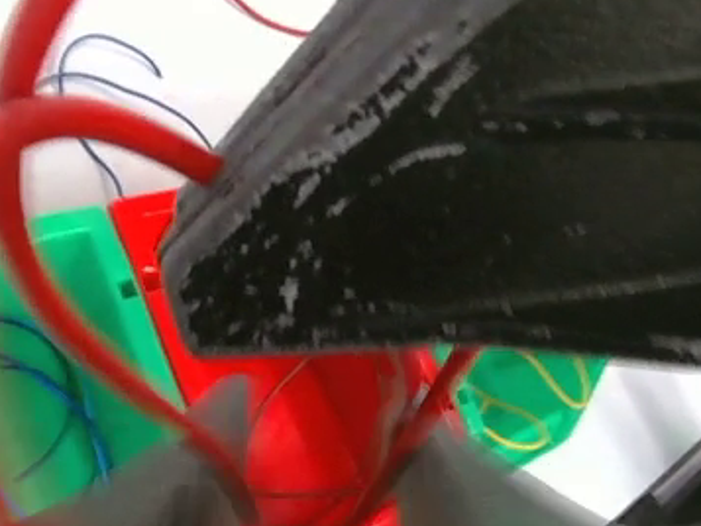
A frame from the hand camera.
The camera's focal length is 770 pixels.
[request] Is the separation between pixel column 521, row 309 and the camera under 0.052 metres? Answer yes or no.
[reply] no
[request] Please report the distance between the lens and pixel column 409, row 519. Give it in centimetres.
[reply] 8.1
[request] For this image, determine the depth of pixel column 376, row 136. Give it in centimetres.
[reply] 6.3
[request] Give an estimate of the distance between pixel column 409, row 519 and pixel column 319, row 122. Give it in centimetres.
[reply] 4.3
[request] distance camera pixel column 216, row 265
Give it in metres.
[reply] 0.071
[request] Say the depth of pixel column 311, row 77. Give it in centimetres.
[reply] 6.9
